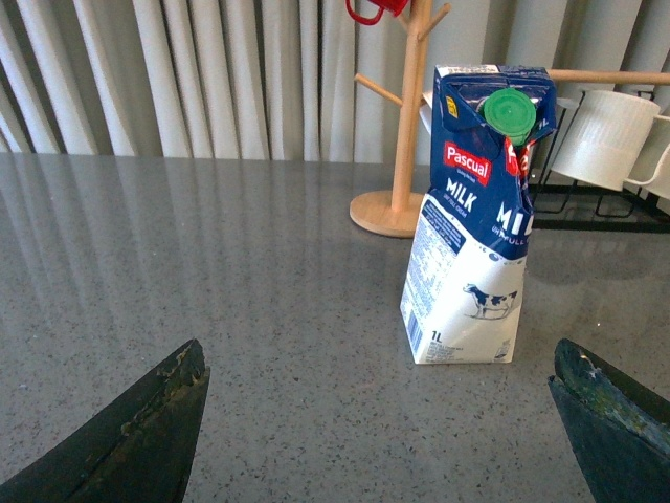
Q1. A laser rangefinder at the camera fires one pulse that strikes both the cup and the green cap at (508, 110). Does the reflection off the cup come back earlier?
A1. no

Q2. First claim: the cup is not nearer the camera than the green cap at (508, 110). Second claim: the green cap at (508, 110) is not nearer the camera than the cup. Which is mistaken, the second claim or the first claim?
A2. the second claim

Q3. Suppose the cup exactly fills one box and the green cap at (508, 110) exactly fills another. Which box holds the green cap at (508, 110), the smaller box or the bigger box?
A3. the smaller box

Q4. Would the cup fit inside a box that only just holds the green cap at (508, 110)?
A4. no

